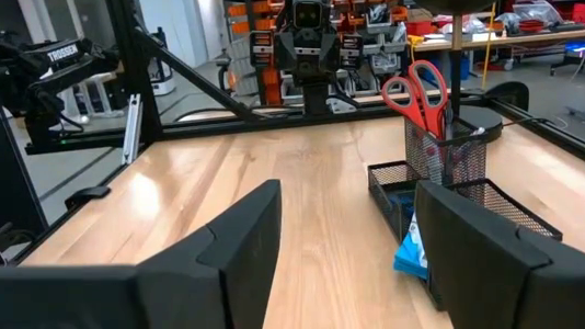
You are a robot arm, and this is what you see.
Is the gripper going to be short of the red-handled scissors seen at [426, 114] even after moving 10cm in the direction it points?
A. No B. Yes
B

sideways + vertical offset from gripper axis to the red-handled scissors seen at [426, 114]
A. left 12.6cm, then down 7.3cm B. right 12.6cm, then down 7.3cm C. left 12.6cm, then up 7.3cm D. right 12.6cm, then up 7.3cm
B

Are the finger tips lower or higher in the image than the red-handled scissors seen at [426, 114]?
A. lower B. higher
A

